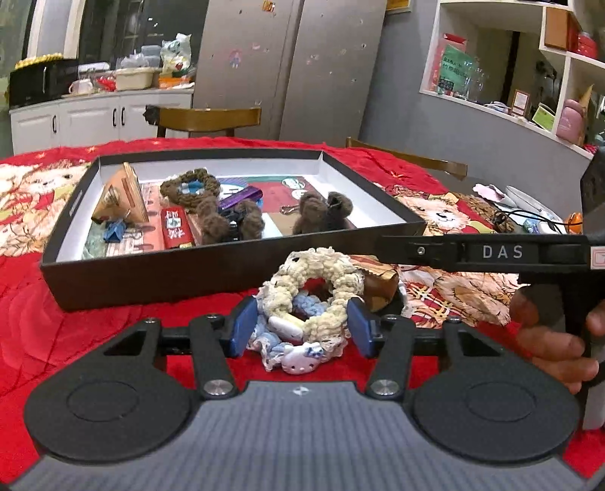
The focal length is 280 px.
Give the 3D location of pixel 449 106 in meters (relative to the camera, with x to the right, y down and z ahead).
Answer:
(0.624, -0.558, 0.996)

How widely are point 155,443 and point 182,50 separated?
6.509ft

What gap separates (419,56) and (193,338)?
4.902 ft

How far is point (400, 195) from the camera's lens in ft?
1.35

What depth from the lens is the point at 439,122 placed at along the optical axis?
1.06 meters

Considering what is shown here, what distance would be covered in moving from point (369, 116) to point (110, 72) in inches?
66.60

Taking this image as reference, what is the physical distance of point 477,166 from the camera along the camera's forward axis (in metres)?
0.92

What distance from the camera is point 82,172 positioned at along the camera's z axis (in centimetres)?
31.7

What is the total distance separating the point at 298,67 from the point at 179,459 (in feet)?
4.77

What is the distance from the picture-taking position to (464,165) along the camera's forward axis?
2.735 feet

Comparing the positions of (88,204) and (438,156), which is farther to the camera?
(438,156)

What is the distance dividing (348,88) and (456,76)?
58.4 centimetres

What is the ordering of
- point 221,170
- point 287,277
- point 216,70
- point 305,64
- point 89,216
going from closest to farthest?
point 287,277, point 89,216, point 221,170, point 216,70, point 305,64

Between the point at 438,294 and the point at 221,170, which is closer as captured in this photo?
the point at 438,294

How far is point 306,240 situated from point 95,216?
0.18m

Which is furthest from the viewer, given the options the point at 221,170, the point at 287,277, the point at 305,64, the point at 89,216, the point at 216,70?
the point at 305,64

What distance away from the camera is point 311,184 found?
369 mm

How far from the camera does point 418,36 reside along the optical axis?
3.495ft

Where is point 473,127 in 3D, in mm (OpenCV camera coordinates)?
(670, -432, 901)

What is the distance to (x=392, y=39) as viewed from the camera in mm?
1228

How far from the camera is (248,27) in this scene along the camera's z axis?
3.334ft

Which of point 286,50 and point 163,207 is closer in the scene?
point 163,207

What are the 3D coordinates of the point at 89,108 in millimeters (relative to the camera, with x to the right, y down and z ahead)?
(-1252, -756, 1182)
